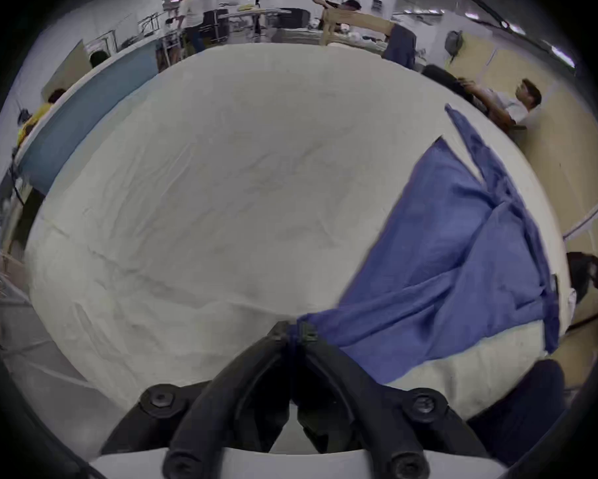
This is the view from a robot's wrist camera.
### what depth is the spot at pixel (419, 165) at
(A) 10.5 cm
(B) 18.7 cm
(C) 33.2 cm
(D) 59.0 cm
B

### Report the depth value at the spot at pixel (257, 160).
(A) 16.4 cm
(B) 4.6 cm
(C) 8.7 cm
A

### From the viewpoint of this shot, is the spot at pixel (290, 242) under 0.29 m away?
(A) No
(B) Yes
B

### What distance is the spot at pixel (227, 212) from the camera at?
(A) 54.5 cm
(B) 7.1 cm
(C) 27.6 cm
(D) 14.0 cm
D

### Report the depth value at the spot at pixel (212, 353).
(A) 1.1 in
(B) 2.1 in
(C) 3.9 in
C

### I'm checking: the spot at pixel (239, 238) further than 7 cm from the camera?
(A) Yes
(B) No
A

